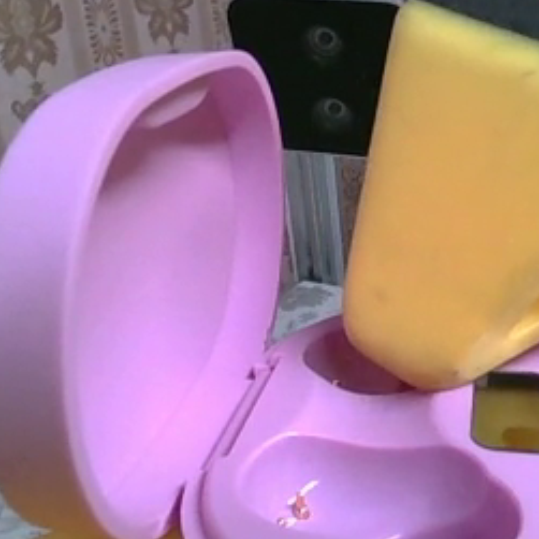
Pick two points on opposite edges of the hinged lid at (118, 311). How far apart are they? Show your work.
Physical size ≈ 3.9 cm
Edges: (85, 533), (157, 55)
Size in pixels = √((157 - 85)² + (533 - 55)²) = 483 px
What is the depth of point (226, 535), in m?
0.067
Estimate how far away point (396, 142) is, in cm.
8.9
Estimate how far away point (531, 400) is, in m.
0.086
